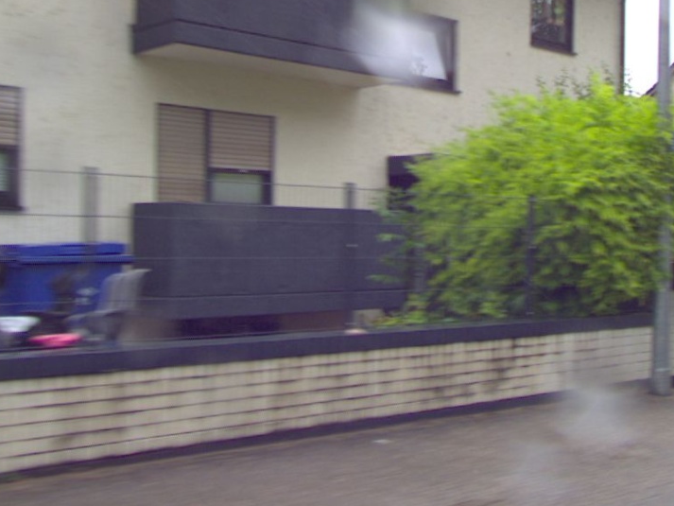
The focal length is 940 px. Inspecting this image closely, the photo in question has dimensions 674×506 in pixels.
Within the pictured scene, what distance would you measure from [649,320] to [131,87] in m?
6.16

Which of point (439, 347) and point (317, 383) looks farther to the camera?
point (439, 347)

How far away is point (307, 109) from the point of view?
40.6ft

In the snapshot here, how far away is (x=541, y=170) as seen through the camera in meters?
8.64

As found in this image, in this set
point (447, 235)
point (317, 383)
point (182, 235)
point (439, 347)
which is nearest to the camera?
point (317, 383)

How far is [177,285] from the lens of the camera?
33.1 ft

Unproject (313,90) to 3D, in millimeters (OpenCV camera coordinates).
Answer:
(-312, -2078, 12431)

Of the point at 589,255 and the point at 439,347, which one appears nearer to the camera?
the point at 439,347

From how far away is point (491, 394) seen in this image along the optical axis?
7797 millimetres

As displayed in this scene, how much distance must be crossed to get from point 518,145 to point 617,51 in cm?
851

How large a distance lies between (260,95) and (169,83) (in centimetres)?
130

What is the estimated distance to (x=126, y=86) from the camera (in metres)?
10.7

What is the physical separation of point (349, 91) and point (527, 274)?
4917 millimetres

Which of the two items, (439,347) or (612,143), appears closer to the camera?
(439,347)

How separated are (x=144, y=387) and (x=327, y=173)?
705 centimetres

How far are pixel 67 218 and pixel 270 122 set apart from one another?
3.01 metres

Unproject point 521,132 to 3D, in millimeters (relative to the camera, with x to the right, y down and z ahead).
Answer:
(1806, -1131, 9155)

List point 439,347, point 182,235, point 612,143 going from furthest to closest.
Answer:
point 182,235, point 612,143, point 439,347

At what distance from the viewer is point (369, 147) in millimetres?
13066

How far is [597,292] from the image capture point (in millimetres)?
8737

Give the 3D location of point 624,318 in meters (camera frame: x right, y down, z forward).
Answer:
(2.74, 0.60, 8.89)

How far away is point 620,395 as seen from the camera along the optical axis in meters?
8.61

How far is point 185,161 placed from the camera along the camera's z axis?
37.0ft
